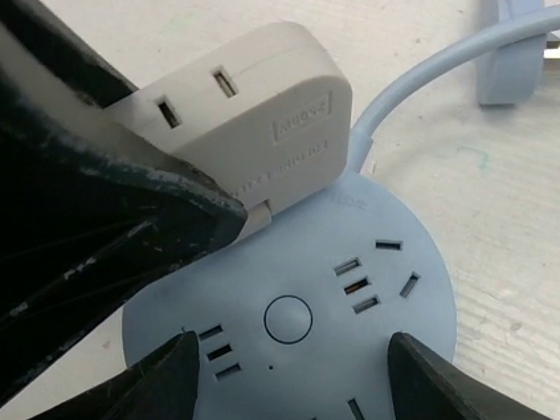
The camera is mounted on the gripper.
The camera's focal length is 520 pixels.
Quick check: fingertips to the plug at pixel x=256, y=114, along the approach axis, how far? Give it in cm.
1.0
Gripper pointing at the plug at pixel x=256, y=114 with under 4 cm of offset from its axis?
No
